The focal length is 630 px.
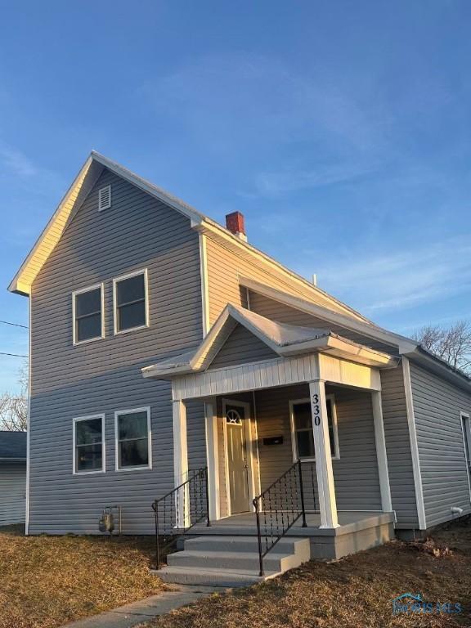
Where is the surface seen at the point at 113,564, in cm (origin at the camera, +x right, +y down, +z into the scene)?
(-192, 393, 989)

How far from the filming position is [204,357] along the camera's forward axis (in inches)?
430

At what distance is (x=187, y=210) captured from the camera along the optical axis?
12.9 metres

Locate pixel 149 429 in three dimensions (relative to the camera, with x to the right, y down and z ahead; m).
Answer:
(-1.79, 2.40, 13.09)

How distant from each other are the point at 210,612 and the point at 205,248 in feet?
25.3

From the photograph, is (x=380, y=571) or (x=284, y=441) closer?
(x=380, y=571)

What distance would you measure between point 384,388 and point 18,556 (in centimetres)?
725

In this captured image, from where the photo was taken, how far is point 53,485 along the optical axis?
48.6 feet

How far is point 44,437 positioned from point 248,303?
5.99m

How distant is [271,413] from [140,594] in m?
5.52

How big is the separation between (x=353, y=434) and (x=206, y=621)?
20.7ft

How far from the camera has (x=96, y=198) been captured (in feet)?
50.0

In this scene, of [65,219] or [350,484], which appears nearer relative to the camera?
[350,484]

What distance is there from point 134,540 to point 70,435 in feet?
10.8

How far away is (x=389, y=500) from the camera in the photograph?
11.5 meters

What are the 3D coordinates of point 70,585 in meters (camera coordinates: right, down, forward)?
(-2.25, 3.71, 8.59)

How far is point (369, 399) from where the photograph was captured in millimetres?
12242

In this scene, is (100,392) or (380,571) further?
(100,392)

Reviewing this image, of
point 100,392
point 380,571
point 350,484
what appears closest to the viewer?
point 380,571

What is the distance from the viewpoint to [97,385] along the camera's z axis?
1428 centimetres

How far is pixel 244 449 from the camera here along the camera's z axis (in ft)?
42.2

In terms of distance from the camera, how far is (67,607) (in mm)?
7555

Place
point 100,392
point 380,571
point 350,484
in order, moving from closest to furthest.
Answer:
point 380,571, point 350,484, point 100,392
